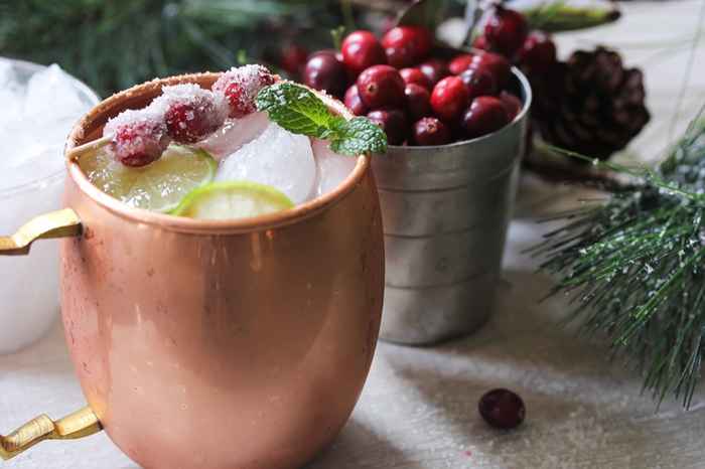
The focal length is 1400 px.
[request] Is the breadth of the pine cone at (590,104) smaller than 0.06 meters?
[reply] yes
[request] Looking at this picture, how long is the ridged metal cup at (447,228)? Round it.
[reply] It measures roughly 0.10 meters.
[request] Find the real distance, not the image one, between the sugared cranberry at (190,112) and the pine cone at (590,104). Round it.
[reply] roughly 0.19 meters
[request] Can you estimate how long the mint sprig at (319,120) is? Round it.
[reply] 0.04 meters or so.
